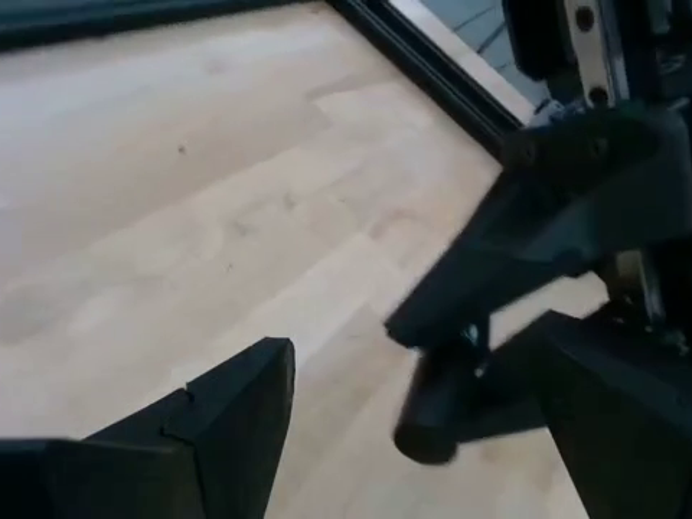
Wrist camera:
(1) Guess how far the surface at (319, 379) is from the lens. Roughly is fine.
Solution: I'd say 30 centimeters.
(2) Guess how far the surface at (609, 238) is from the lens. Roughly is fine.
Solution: I'd say 11 centimeters.
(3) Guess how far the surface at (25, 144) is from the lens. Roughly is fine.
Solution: I'd say 31 centimeters.
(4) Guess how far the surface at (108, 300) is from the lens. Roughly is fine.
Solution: I'd say 27 centimeters.
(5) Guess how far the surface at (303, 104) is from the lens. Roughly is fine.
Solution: I'd say 44 centimeters.
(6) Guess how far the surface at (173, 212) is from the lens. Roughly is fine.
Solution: I'd say 32 centimeters.
